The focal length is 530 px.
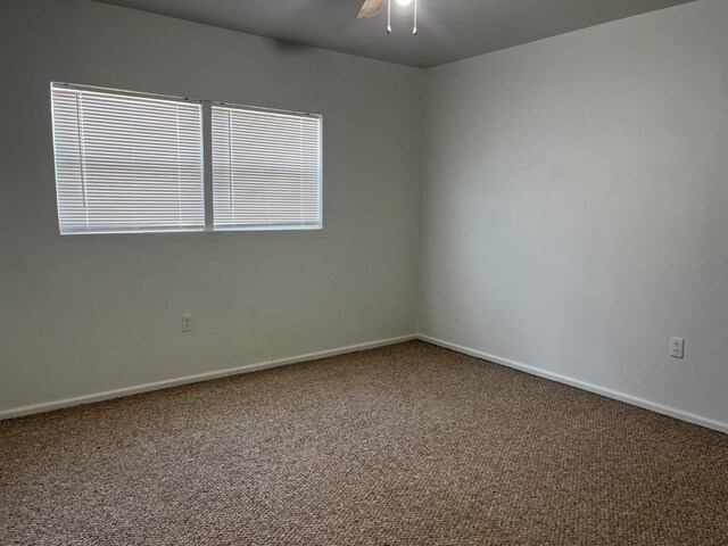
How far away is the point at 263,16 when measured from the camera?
3311 mm

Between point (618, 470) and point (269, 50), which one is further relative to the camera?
point (269, 50)

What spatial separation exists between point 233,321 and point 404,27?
2348mm

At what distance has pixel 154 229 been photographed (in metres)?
3.54

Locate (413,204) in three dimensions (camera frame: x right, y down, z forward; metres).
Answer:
(0.45, -0.62, 4.82)

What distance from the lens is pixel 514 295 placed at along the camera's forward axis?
414 centimetres

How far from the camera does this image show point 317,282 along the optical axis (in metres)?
4.29

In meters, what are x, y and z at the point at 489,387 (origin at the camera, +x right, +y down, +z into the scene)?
(0.88, 0.80, 3.73)

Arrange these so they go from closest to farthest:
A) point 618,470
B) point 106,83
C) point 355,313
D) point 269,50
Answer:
point 618,470 < point 106,83 < point 269,50 < point 355,313

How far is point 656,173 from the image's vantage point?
3.26m

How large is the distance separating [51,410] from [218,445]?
121 cm

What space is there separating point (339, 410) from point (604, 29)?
2.95 m

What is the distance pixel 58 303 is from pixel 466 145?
3.19m

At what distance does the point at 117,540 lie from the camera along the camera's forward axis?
2.04 m

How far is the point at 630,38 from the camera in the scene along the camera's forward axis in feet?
10.8

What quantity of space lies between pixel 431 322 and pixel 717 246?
93.6 inches

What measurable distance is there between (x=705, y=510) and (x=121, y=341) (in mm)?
3307

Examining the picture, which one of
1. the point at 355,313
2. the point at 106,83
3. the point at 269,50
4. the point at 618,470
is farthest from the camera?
the point at 355,313

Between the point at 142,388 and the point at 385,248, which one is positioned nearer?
the point at 142,388

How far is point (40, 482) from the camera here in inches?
96.0

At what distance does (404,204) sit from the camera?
475cm

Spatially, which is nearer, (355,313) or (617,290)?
(617,290)

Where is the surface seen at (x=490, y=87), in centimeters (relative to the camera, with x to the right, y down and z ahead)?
(99, -145, 416)
